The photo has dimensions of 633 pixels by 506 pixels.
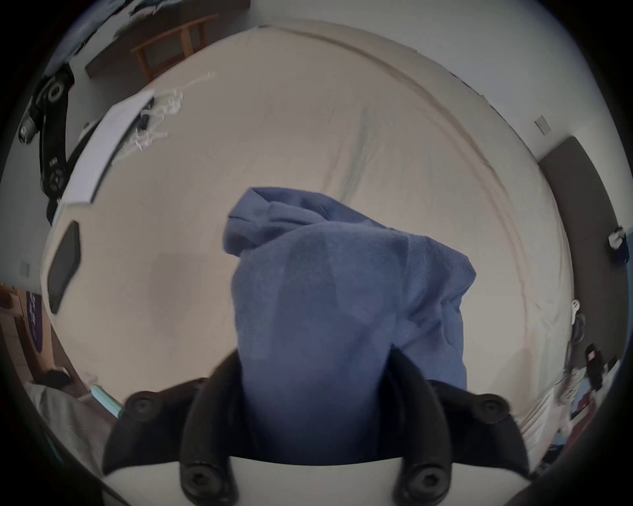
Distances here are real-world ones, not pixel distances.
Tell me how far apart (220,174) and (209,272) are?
0.095 meters

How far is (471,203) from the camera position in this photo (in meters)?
0.205

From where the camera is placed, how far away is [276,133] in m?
0.178

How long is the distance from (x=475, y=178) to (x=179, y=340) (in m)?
0.443

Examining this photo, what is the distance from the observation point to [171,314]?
4.77 inches

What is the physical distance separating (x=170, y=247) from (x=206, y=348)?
9.3 centimetres

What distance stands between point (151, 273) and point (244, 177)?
126mm

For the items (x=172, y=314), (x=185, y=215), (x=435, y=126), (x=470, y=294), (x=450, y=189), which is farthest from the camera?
(x=435, y=126)

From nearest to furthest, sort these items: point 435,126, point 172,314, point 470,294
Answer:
1. point 172,314
2. point 470,294
3. point 435,126

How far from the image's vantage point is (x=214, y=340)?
12.4 centimetres

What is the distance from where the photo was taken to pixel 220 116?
17.6 centimetres

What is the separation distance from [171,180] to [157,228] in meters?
0.055

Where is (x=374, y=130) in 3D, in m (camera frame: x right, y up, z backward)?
(0.075, 0.163, -0.205)

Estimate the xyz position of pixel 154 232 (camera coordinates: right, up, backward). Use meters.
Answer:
(-0.155, 0.021, -0.134)

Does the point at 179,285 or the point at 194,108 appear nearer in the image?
the point at 179,285

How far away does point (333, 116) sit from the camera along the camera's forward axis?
0.200m

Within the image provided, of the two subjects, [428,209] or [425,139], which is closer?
[428,209]

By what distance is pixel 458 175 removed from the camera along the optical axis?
21.5 cm

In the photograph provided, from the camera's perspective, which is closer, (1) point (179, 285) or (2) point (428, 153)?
(1) point (179, 285)

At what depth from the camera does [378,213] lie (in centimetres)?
17.2

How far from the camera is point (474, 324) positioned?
16.1cm

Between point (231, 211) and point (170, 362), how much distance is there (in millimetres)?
142

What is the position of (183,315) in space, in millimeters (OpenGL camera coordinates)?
(-109, -51, -123)
